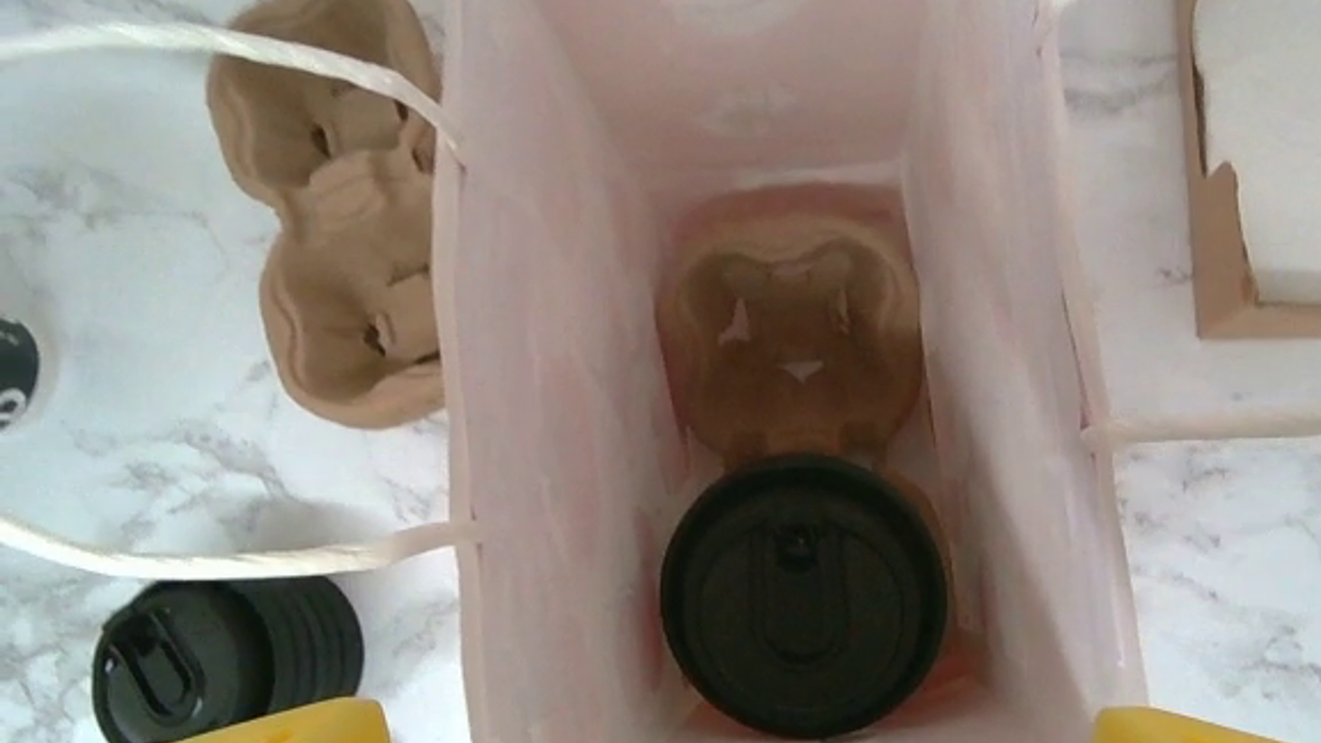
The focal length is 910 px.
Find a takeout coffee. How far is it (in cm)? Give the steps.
Location: (803, 595)
Opposite edges: (661, 596), (948, 596)
Size in pixels = 948 − 661 = 287 px
Real size ≈ 8.8 cm
Depth = focal length × real size / size in pixels = 910 × 8.8 / 287 = 27.9 cm
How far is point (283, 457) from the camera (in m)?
0.455
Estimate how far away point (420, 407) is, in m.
0.390
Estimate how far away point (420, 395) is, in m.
0.386
